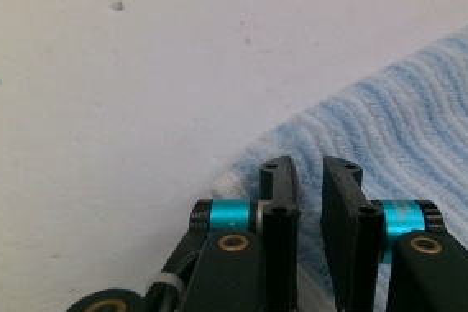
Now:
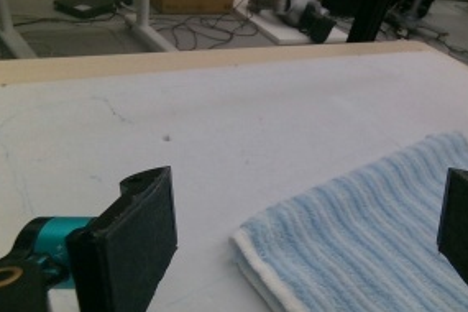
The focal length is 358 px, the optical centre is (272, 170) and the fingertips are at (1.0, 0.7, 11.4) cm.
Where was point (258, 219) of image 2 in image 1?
[261, 150]
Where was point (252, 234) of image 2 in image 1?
[245, 177]
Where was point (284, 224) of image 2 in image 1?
[307, 155]
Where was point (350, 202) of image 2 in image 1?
[419, 110]
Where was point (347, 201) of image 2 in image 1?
[414, 107]
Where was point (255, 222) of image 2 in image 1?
[255, 157]
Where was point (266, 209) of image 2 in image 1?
[277, 129]
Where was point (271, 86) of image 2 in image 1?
out of view
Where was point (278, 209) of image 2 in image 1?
[296, 128]
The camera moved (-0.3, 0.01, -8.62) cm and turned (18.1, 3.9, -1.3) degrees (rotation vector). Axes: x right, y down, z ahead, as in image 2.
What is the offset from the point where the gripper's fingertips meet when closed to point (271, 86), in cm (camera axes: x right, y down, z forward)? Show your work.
Same point in image 1: out of view, so can't triangulate
Depth by eye ≈ 35.5 cm
Right of the camera = (x - centre x) · depth / focal length = (271 - 272) · 35.5 / 358 = -0.1 cm
Down from the camera = (y - centre y) · depth / focal length = (86 - 170) · 35.5 / 358 = -8.3 cm
From the fingertips = (right, down, depth) - fingertips = (-0.1, -8.3, 35.5) - (1.0, 0.7, 11.4) = (-1.1, -9.0, 24.1) cm
Would the fingertips close on that exact spot? no
